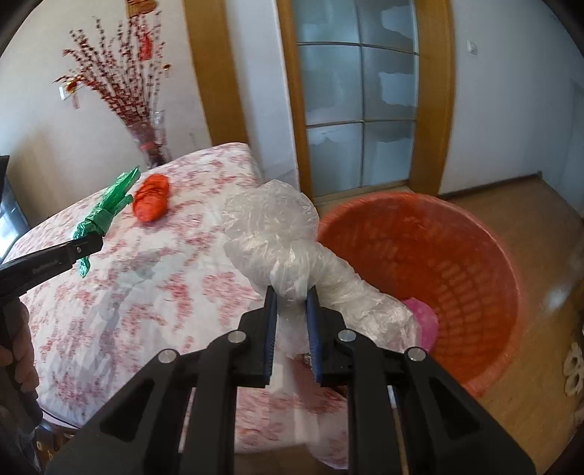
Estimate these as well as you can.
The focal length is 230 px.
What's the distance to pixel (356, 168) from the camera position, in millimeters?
Close to 1520 millimeters.
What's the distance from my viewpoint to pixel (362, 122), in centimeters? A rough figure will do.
Depth: 130 centimeters.
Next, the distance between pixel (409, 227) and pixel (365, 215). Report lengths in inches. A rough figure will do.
I'd say 3 inches.
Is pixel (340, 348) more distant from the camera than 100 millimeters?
no
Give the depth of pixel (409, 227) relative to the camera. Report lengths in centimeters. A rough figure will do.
That's 33 centimeters.
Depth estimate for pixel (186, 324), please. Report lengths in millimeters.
It's roughly 183 millimeters from the lens.
